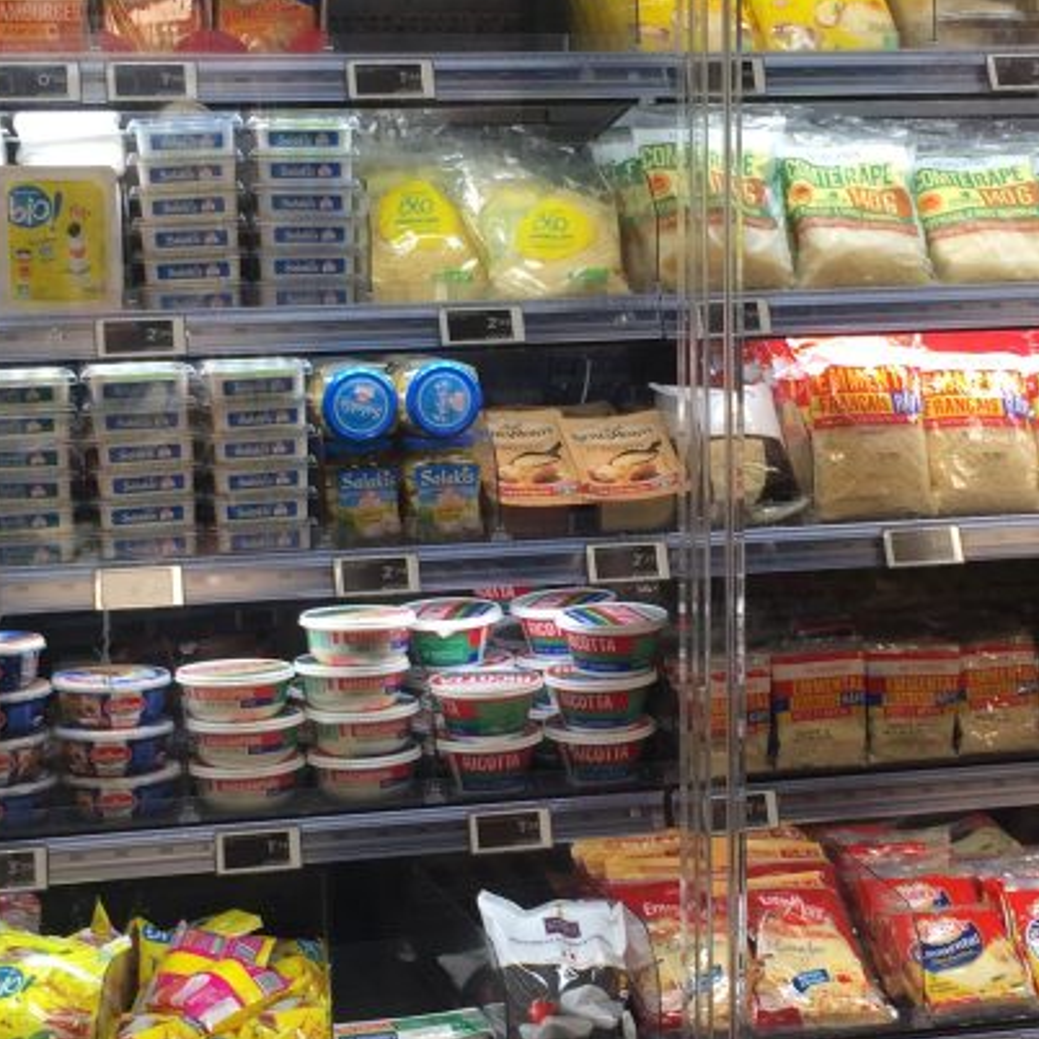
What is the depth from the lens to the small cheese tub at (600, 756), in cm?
255.7
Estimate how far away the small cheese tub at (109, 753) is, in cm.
246.3
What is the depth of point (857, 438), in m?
2.582
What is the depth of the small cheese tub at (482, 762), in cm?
254.3
